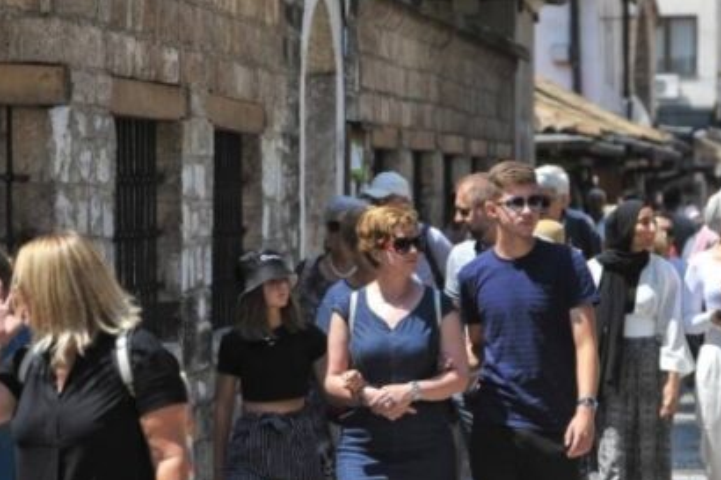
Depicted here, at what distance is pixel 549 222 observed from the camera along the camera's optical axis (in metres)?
13.3

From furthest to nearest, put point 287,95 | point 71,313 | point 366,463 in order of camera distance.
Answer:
point 287,95, point 366,463, point 71,313

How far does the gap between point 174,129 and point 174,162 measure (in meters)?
0.15

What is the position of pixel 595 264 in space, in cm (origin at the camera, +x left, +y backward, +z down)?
(-113, -1314, 12)

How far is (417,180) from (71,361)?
1459 centimetres

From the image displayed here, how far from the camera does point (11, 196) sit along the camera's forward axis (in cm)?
1035

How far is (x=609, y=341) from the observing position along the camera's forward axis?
1273 cm

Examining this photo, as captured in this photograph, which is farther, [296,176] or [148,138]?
[296,176]

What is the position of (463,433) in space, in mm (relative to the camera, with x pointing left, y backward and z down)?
(-456, -12172, 858)

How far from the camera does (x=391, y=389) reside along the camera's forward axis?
9.13 metres

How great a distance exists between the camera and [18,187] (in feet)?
34.0

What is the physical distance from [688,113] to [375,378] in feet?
180

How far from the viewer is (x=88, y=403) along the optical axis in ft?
22.8

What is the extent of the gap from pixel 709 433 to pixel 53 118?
4.01m

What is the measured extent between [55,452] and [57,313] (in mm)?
349

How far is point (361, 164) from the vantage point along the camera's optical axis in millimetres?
17766

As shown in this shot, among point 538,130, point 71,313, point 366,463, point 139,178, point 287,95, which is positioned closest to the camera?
point 71,313

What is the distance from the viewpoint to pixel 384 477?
916 cm

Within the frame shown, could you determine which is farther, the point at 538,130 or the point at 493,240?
the point at 538,130

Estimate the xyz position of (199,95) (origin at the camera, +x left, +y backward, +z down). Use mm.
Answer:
(735, -12537, -659)

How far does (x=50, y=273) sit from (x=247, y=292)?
2.98 metres

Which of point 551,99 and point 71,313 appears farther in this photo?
point 551,99

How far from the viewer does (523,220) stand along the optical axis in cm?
962
